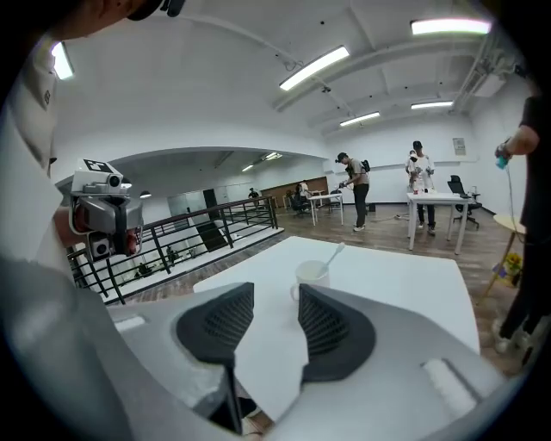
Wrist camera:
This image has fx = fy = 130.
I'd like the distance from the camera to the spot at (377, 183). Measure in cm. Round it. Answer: Depth: 403 centimeters.
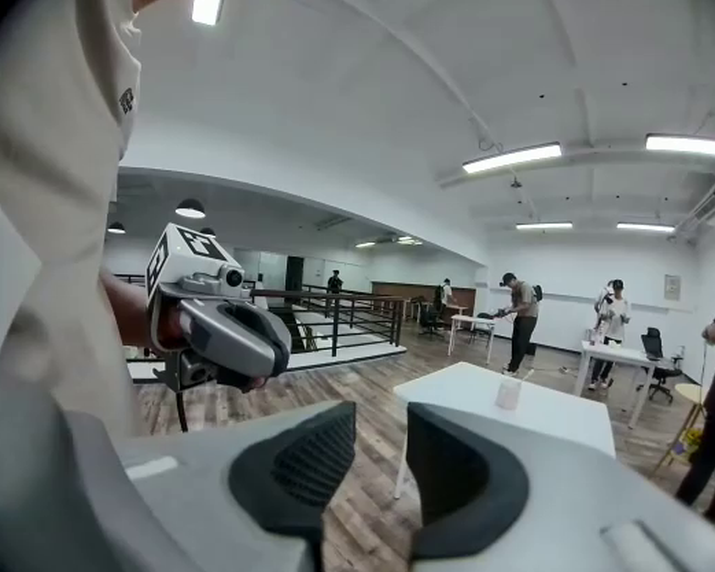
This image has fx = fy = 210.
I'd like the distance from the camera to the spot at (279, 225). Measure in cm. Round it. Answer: Depth: 476 centimeters.
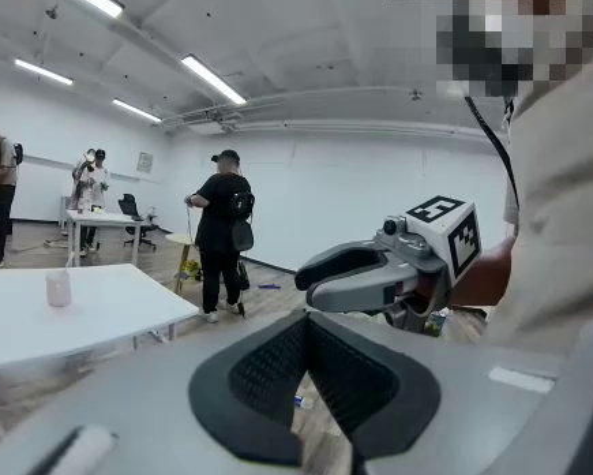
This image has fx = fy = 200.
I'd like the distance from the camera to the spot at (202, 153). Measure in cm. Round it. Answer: Depth: 468 centimeters.
